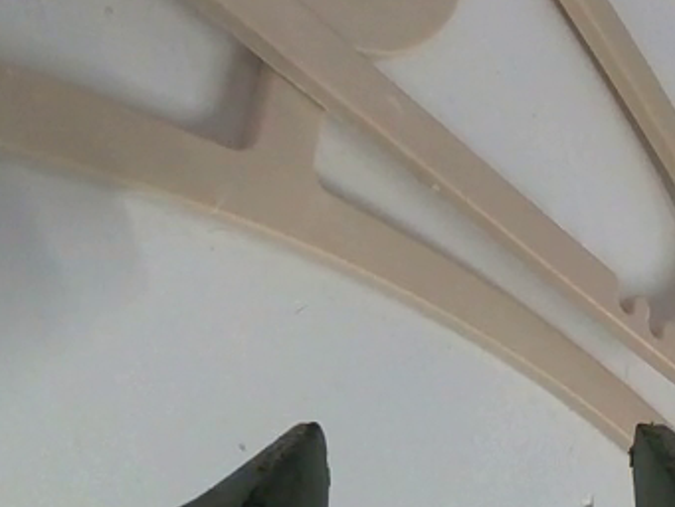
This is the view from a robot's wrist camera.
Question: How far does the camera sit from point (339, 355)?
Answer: About 20.9 cm

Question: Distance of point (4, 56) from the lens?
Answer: About 17.8 cm

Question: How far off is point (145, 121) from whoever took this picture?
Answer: About 18.5 cm

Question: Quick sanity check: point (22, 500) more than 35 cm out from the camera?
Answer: No

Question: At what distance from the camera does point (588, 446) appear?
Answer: About 25.3 cm

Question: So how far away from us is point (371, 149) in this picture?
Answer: About 21.9 cm

